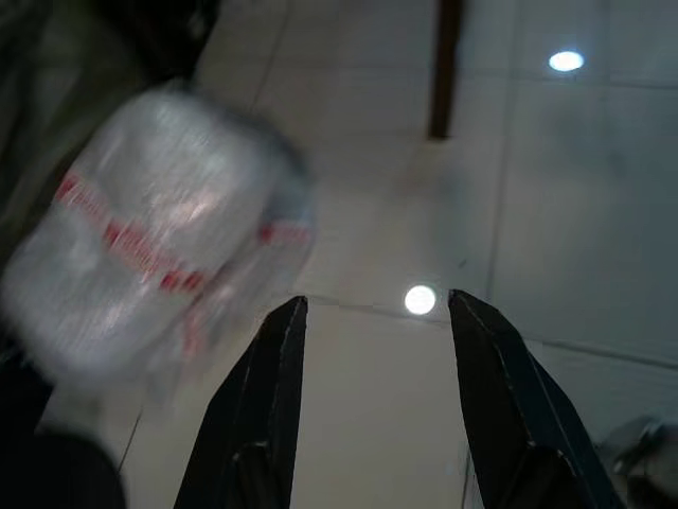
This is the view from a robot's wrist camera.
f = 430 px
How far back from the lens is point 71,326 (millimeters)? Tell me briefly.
Measured from the camera, point 71,326 is 621 millimeters away.
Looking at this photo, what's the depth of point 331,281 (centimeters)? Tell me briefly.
The range from the camera to point 331,281 is 87.4 centimeters.
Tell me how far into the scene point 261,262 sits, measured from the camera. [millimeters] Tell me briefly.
Seen from the camera, point 261,262 lies at a depth of 810 millimeters.
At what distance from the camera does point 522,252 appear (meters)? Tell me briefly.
The estimated depth of point 522,252 from the camera is 0.847 meters.
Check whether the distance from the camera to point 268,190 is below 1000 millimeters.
yes
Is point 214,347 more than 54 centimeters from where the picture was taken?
yes
